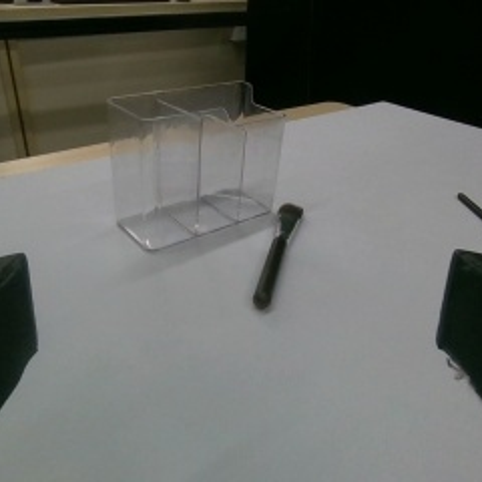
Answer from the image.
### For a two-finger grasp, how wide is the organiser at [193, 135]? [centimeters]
13.4 cm

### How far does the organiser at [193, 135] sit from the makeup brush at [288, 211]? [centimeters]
11.8 cm

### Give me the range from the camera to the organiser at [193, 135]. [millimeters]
295 mm

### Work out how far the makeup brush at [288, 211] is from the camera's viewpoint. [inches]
14.5 in

